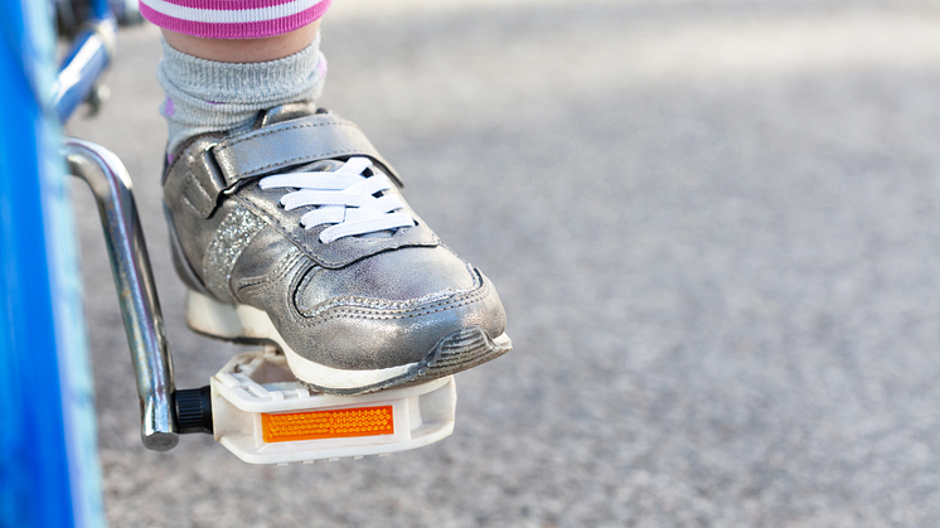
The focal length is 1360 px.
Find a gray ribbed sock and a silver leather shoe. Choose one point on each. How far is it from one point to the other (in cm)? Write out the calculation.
Gray ribbed sock: at (232, 90), depth ~ 53.5 cm
Silver leather shoe: at (323, 258), depth ~ 50.5 cm
Offset in the image plane ~ 7.7 cm
Depth offset = 53.5 - 50.5 = 3.0 cm
Straight-line distance = sqrt(offset in the image plane**2 + depth offset**2) = sqrt(7.7**2 + 3.0**2) = 8.3 cm
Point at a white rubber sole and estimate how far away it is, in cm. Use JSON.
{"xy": [342, 378], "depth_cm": 49.1}
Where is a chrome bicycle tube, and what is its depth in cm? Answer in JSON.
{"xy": [131, 287], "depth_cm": 54.7}
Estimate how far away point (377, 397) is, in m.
0.496
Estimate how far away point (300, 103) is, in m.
0.550
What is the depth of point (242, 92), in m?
0.535
